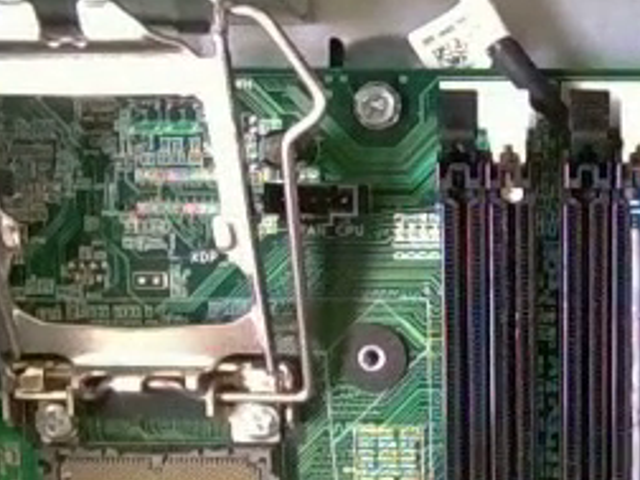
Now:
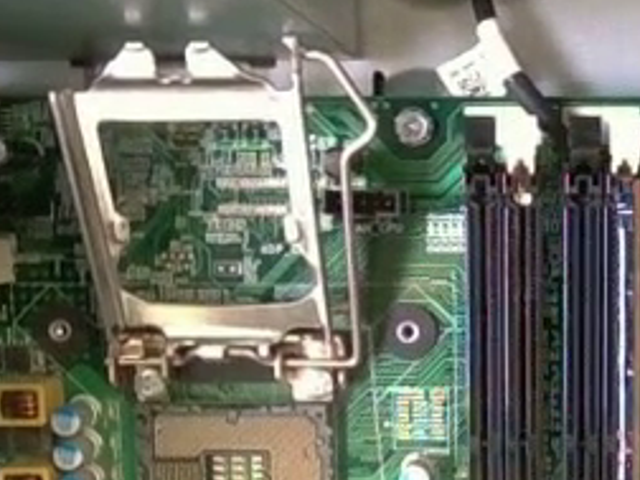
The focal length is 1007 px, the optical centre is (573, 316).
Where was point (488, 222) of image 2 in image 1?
[470, 223]
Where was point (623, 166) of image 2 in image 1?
[637, 153]
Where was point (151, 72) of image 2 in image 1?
[35, 33]
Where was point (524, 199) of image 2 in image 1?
[513, 194]
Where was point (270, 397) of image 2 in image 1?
[203, 438]
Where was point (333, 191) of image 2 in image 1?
[277, 185]
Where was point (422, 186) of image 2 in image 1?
[389, 179]
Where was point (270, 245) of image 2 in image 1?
[202, 251]
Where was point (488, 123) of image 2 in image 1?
[468, 99]
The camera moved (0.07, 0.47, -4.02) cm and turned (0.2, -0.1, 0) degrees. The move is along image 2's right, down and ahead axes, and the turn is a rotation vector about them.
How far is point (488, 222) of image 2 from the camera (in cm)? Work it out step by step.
Match in image 1: (470, 223)
Lens distortion: small
With the camera's turn undone = (470, 223) rotated by (-0.2, 0.1, 0) degrees = (472, 227)
Disparity in x = 472 - 488 = -16 px
Pixels from centre = 472 - 573 = -101 px
Depth = (focal length * move right - pixels from centre * move ahead) / disparity = (1007 * 0.07 - (-101) * (-4.02)) / (-16) = (70.49 - 406.02) / (-16) = -335.53 / (-16) = 21.0 cm
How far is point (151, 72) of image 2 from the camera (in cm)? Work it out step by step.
Match in image 1: (35, 33)
Lens distortion: too large to triangulate
Depth by eye: about 18.3 cm
